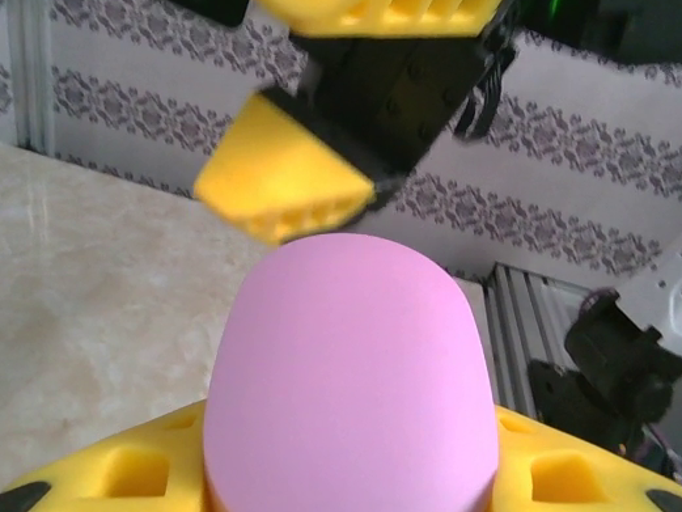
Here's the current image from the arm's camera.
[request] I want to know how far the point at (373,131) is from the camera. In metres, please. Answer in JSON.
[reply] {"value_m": 0.20}
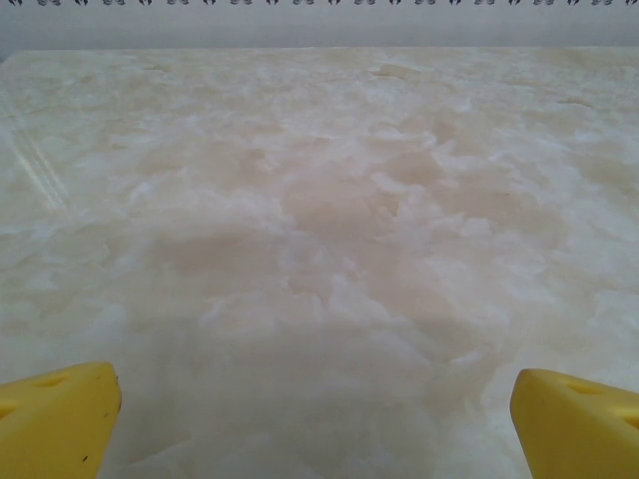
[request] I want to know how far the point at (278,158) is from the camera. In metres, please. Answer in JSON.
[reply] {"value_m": 0.27}
